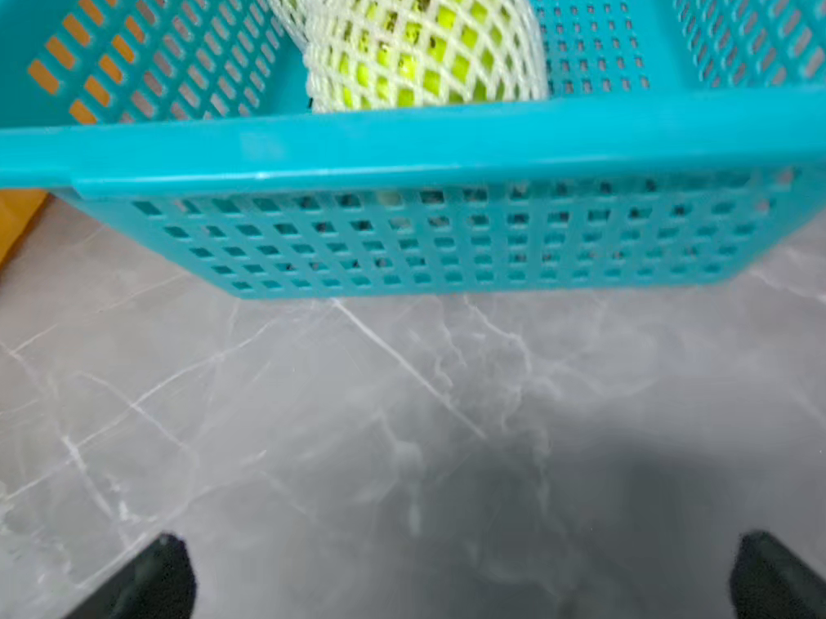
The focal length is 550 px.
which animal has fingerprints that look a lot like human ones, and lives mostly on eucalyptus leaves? That's the koala.
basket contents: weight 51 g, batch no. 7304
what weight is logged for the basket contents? The logged weight is 51 g.
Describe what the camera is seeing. A turquoise plastic basket sits on a grey marble-look surface, holding a yellow-green item wrapped in white foam netting, with dark gripper tips at the bottom corners and something orange at the left.
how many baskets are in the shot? There is one basket.
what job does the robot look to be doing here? Putting produce in or taking it out of a basket
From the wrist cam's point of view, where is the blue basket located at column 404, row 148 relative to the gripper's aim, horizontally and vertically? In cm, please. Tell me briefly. Approximately 0.9 cm left and 5.8 cm up.
